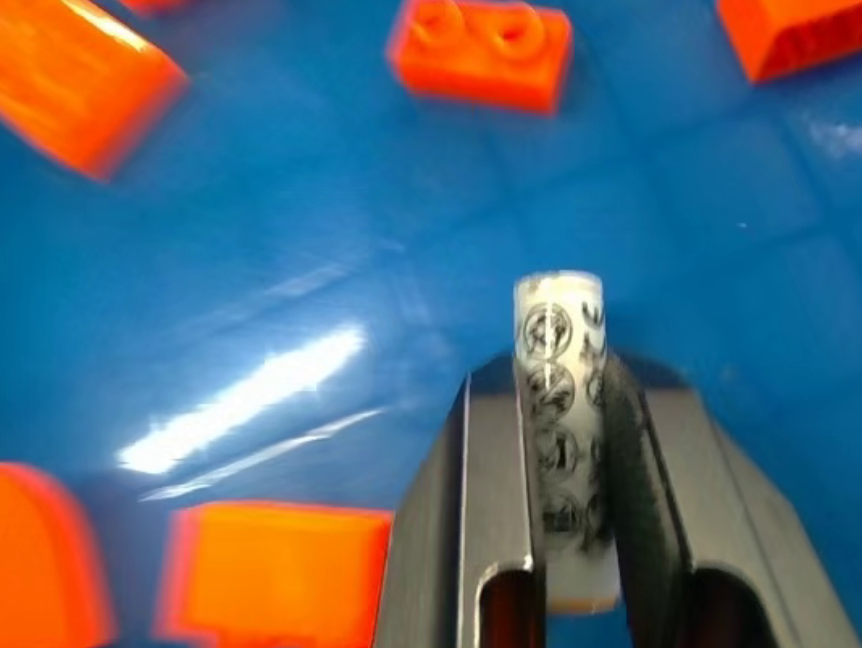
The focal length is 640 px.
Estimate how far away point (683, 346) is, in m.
0.114
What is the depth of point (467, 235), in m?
0.125
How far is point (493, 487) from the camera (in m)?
0.068
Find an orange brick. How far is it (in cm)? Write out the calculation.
Location: (494, 52)
Edge pixels: (472, 100), (487, 0)
Apparent size = sqrt((487 - 472)^2 + (100 - 0)^2) = 101 px
Real size: about 2.0 cm
Distance = focal length * real size / apparent size = 640 * 2.0 / 101 = 12.7 cm
